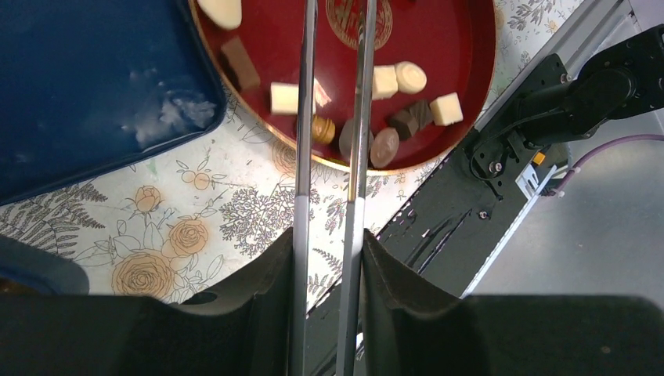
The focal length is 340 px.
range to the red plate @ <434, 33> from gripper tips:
29 centimeters
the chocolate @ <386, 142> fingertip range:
16 centimeters
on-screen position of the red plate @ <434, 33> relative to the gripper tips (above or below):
above
